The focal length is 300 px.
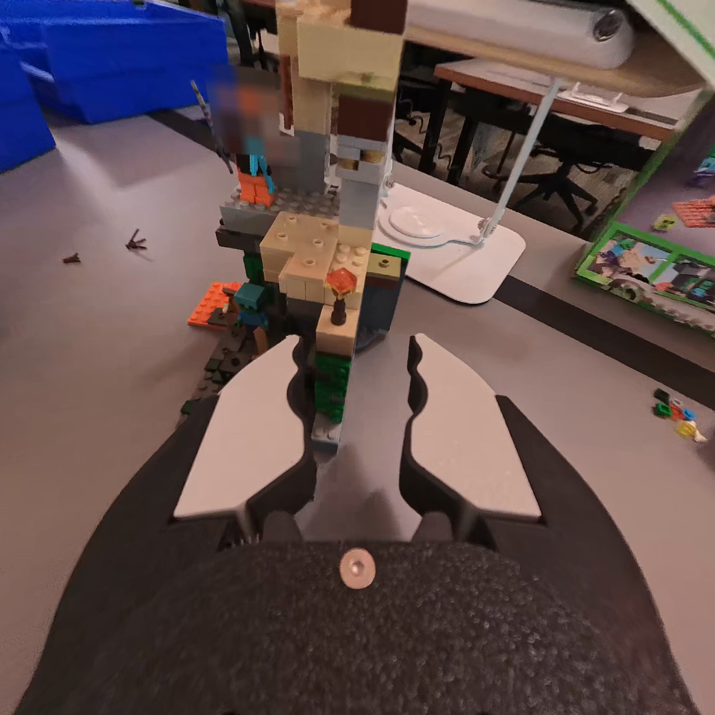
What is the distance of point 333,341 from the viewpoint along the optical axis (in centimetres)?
12.6

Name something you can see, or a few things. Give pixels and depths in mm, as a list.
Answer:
- small torch [339,294]: 112 mm

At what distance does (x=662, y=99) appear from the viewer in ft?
3.801

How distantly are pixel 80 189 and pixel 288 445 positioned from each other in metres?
0.435

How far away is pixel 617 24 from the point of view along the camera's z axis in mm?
160

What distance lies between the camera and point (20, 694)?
11.2 centimetres

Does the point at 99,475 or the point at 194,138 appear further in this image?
the point at 194,138

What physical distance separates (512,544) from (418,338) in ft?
0.257

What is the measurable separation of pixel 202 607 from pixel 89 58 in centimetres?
64.6

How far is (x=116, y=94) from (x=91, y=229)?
1.039ft

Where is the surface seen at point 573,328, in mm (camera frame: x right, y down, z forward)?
(194, -26, 270)

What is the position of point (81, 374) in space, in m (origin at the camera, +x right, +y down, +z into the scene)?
(-0.179, 0.011, 0.195)

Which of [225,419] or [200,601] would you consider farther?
[225,419]

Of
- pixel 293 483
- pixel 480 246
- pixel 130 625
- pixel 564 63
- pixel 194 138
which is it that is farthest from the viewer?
pixel 194 138

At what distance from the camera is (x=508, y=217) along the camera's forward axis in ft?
1.278

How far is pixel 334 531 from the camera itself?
15.5 centimetres

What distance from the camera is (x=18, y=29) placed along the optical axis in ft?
1.498

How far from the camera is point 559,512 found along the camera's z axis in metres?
0.062
